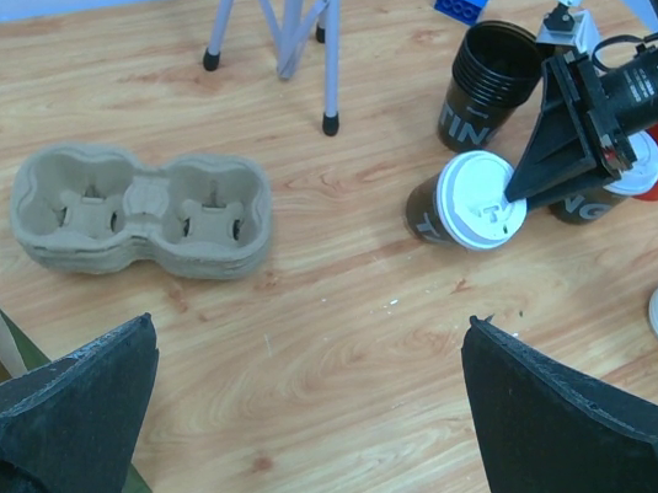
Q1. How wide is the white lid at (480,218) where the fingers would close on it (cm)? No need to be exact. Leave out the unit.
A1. 6

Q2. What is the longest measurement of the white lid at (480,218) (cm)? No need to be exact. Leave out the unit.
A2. 9

